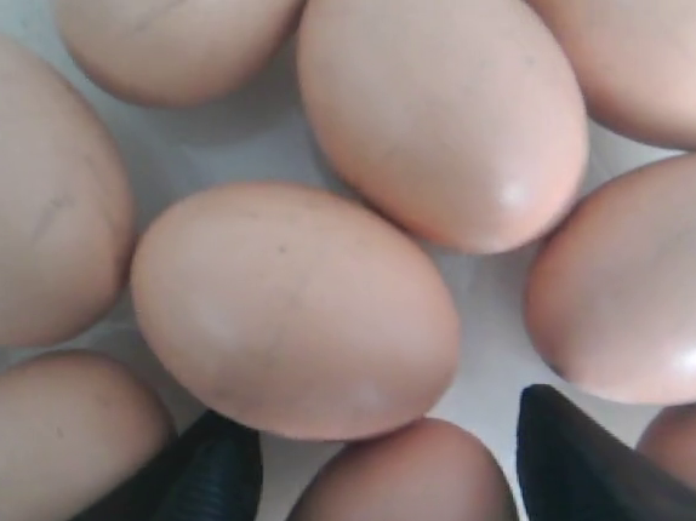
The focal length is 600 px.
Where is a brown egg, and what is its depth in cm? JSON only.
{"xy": [445, 112], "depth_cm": 8.8}
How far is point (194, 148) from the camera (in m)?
0.127
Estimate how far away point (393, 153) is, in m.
0.090
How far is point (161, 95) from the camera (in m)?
0.096
